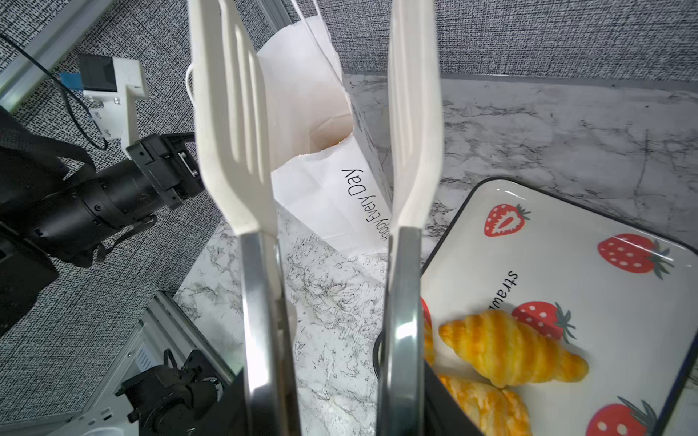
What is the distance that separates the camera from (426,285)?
38.6cm

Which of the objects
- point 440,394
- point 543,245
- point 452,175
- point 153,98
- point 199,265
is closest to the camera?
point 440,394

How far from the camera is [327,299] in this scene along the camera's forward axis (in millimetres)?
447

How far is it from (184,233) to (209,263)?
0.126 meters

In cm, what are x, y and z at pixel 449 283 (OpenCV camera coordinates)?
(17.1, 10.7, 37.5)

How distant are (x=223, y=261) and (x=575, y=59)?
0.802 meters

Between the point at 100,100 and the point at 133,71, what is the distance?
0.127 ft

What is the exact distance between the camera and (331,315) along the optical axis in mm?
432

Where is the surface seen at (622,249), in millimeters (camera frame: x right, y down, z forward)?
(366, 48, 315)

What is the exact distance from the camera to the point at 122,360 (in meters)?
0.577

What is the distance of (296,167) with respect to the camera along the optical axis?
9.41 inches

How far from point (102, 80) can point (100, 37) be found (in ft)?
1.133

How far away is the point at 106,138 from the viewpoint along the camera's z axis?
0.245m

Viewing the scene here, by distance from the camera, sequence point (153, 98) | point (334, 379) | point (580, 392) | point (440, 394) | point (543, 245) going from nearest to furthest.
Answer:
point (440, 394), point (580, 392), point (543, 245), point (334, 379), point (153, 98)

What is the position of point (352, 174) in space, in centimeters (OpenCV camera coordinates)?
(1.5, -3.5, 25.8)

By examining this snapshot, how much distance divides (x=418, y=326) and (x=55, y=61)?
62.2cm

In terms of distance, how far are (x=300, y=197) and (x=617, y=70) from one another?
575 millimetres

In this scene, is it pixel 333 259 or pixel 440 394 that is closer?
pixel 440 394

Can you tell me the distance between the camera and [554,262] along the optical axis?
1.103ft

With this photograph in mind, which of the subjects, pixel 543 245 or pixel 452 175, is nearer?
pixel 543 245

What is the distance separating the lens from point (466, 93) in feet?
1.673

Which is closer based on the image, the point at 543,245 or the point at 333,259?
the point at 543,245

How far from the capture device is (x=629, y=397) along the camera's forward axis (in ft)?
0.872
